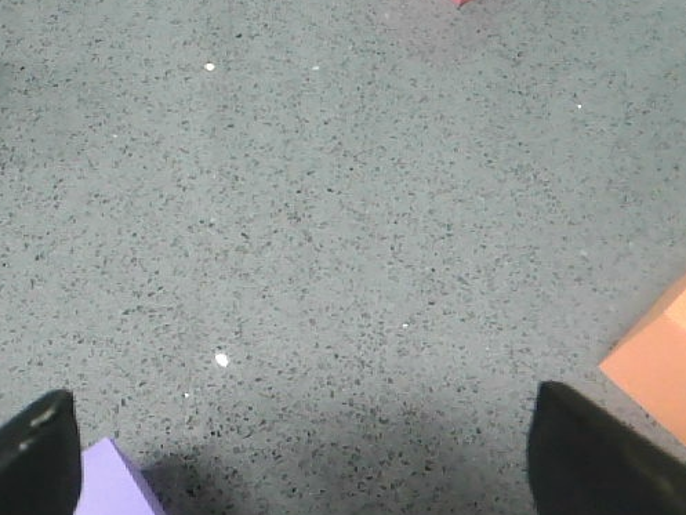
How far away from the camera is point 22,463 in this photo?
0.091 m

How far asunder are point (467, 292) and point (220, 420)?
0.417 ft

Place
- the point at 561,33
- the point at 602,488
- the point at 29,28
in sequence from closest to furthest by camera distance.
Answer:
the point at 602,488 < the point at 29,28 < the point at 561,33

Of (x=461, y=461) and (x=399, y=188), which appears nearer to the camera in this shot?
(x=461, y=461)

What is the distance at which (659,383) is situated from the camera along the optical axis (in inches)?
11.17

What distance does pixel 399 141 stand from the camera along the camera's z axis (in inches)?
14.11

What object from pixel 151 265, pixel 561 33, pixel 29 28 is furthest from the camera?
pixel 561 33

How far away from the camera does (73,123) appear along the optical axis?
34.6 centimetres

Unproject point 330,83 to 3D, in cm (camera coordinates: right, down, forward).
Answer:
(-0.7, -9.5, 37.3)

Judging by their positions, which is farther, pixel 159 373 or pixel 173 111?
pixel 173 111

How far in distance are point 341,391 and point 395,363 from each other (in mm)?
27

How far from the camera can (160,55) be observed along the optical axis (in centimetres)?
37.2

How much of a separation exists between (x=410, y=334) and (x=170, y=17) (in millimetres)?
229

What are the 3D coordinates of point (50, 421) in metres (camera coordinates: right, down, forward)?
(-0.044, 0.025, 0.100)

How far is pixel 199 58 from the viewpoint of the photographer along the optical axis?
373 mm

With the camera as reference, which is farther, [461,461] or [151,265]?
[151,265]

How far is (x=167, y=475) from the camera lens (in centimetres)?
27.1

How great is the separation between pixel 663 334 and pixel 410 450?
4.22 inches

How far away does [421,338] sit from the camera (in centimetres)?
30.9

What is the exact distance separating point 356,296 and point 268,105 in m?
0.119

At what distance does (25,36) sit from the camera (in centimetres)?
37.0

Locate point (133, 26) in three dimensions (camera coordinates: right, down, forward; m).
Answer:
(-0.119, -0.130, 0.380)

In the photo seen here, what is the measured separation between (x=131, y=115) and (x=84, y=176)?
43 mm
